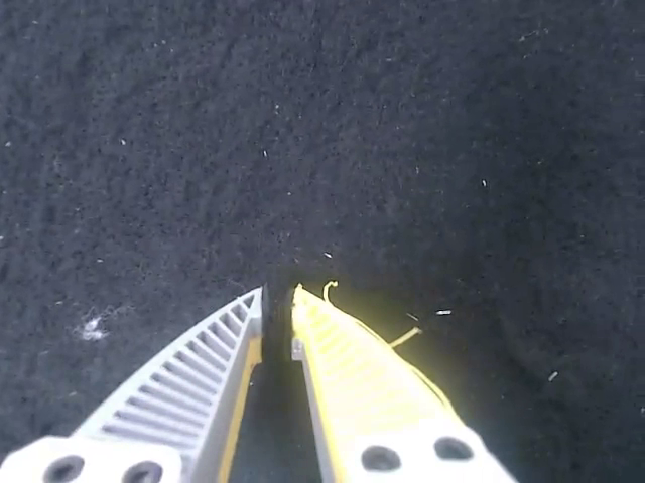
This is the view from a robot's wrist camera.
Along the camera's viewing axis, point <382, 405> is 8.3cm out.
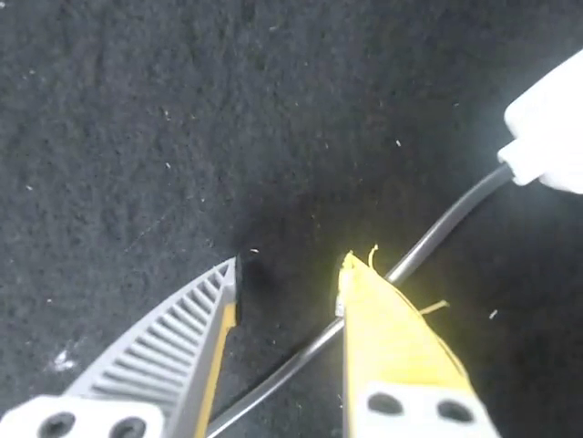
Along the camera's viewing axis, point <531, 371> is 13.3cm out.
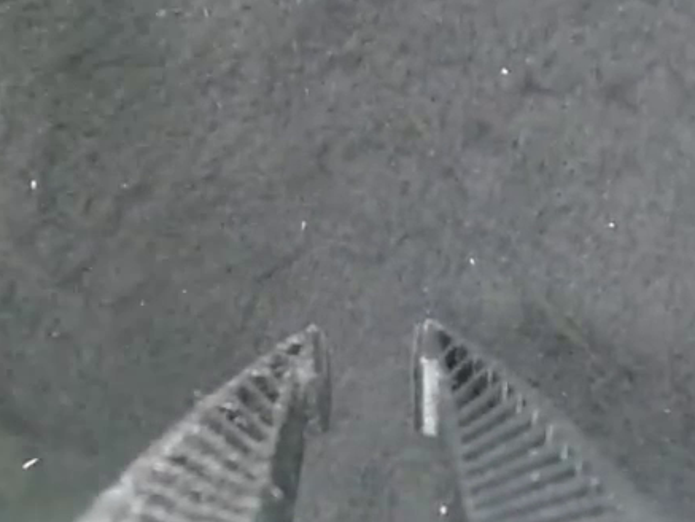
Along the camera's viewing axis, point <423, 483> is 15.0cm out.
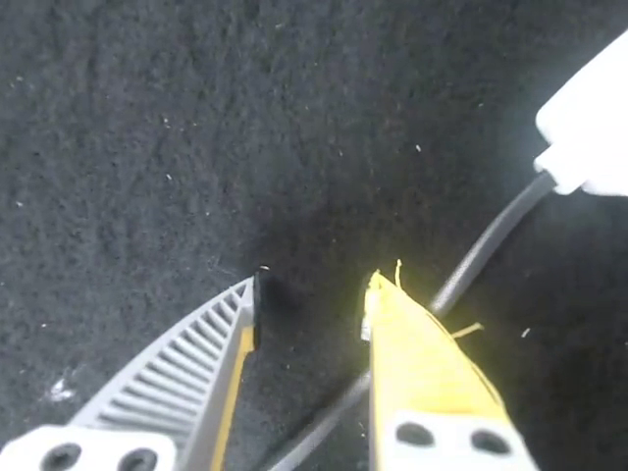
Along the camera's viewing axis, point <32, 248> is 12.4cm out.
